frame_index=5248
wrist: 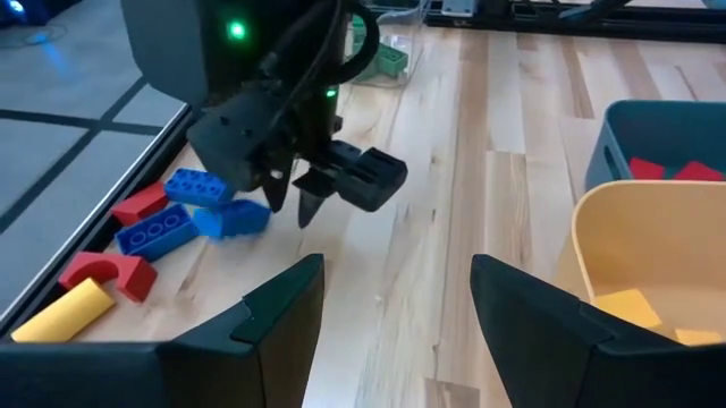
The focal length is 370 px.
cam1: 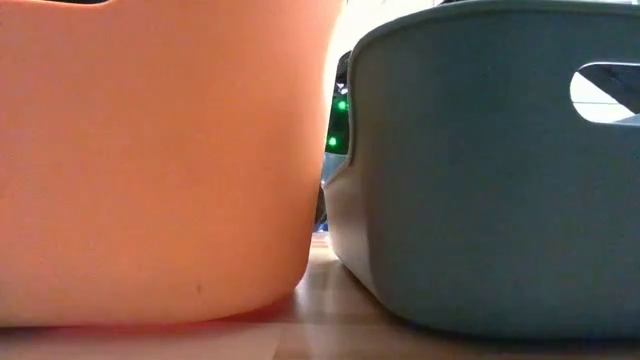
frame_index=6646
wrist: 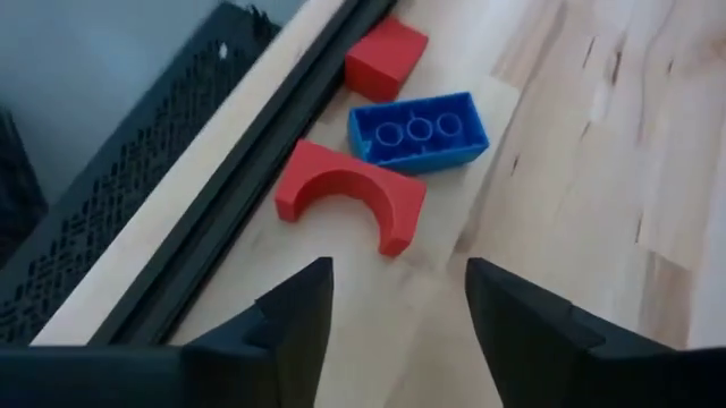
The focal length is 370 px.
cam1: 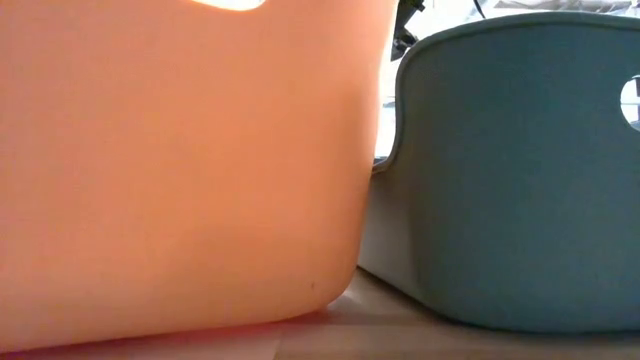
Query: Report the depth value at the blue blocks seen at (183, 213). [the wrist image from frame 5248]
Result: About 14.0 in
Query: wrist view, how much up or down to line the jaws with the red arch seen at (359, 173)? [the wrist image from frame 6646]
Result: Up 0.6 in
